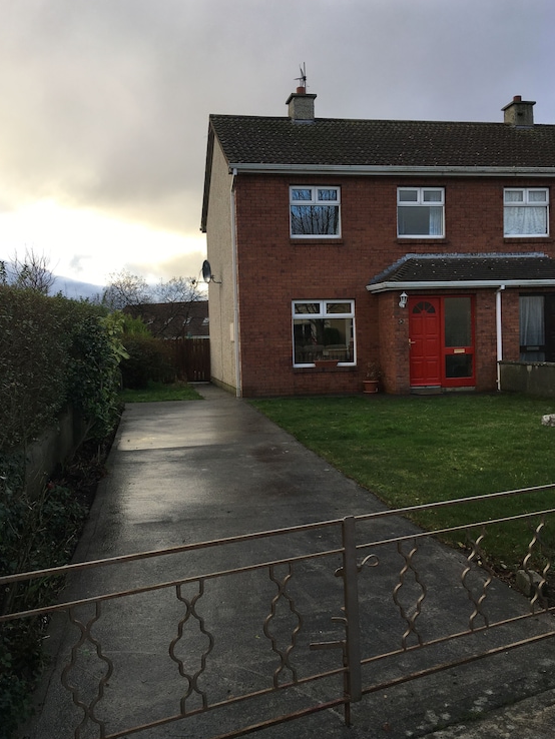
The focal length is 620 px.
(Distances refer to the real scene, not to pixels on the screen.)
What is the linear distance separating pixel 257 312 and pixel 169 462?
8592 mm

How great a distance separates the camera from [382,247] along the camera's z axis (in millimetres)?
17353

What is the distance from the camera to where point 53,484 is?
6.44 metres

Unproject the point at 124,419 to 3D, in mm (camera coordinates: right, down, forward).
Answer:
(-3388, 1098, 13694)

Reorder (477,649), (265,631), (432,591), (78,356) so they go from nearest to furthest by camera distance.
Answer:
(265,631), (477,649), (432,591), (78,356)

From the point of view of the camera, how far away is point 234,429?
38.0 feet

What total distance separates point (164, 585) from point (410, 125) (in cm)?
1962

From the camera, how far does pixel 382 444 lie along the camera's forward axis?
9.44m

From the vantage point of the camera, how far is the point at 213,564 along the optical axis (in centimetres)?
480

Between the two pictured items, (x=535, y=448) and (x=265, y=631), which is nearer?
(x=265, y=631)

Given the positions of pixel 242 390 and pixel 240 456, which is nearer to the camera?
pixel 240 456

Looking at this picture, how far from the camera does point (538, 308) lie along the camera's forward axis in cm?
1694

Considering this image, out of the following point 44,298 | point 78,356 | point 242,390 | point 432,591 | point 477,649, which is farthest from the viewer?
point 242,390

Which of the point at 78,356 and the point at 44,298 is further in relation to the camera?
the point at 78,356

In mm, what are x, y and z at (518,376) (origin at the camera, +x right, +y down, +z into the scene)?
(6030, 161, 15582)

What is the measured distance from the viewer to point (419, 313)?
16.3 meters

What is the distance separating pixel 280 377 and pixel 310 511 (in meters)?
10.8

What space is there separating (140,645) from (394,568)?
202 cm

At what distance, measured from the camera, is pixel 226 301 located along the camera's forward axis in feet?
63.2

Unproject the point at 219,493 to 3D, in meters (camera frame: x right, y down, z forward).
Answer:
(-0.65, 1.39, 6.96)

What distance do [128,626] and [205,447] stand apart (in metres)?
5.97

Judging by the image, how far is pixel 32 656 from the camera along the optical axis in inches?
129

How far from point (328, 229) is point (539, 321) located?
6.31m
